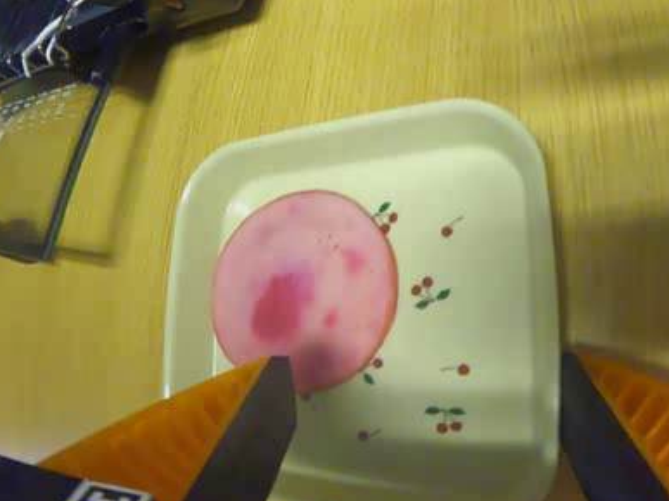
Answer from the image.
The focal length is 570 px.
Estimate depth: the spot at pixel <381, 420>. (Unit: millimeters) roughly 198mm
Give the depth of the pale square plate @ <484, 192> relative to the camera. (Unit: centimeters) roughly 19.0cm
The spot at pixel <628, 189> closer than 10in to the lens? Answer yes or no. yes
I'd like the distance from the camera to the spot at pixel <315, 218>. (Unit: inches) roughly 8.9in
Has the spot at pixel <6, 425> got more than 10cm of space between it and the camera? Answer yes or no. yes
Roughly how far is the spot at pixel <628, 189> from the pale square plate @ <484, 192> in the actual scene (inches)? roughly 2.0in
